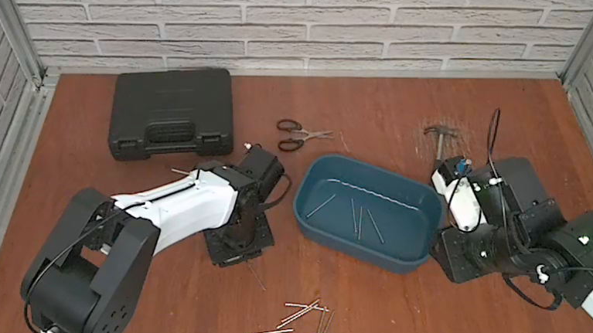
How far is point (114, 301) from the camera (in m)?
0.50
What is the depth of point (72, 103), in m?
1.18
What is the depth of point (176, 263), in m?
0.95
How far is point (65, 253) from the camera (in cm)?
52.3
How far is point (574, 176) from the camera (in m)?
1.07
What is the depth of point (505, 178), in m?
0.58
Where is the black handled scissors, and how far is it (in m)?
(291, 125), 1.141 m
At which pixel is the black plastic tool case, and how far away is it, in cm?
(182, 110), 110.6 cm
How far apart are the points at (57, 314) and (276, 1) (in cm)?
77.7
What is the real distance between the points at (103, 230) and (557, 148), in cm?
91.8
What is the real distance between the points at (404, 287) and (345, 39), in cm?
53.9
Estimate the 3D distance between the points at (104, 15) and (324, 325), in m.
0.75
